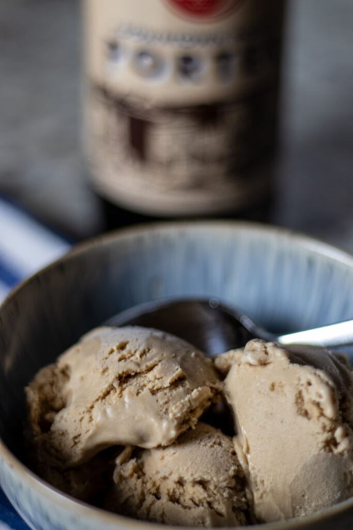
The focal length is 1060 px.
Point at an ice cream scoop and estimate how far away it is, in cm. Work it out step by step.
Location: (118, 393)
Edge pixels: (29, 422), (212, 366)
Apparent size = √((212 − 29)² + (422 − 366)²) = 191 px
Actual size ≈ 5.5 cm
Distance = focal length × actual size ÷ apparent size = 1060 × 5.5 ÷ 191 = 30.5 cm
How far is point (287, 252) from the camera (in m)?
0.365
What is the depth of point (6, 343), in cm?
32.3
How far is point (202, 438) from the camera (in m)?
0.300
